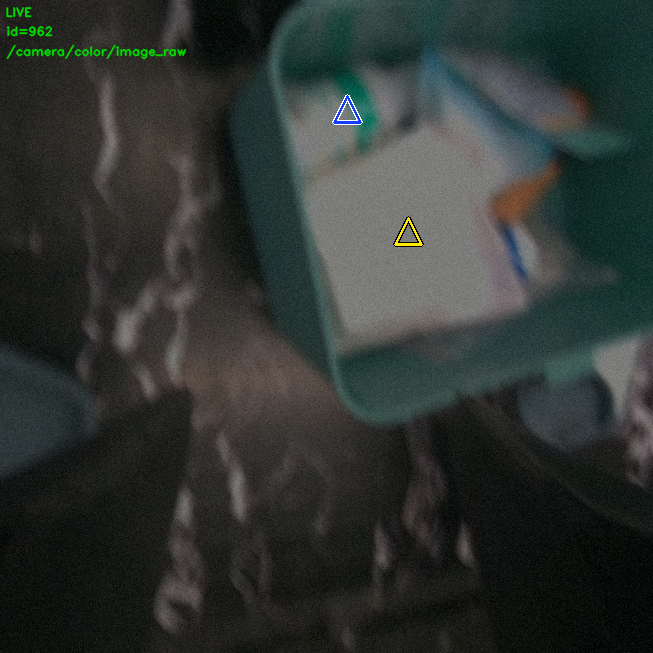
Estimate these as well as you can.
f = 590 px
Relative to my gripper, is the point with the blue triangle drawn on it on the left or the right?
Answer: Right.
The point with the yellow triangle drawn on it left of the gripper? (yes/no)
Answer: No.
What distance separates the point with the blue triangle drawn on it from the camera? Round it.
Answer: 29cm.
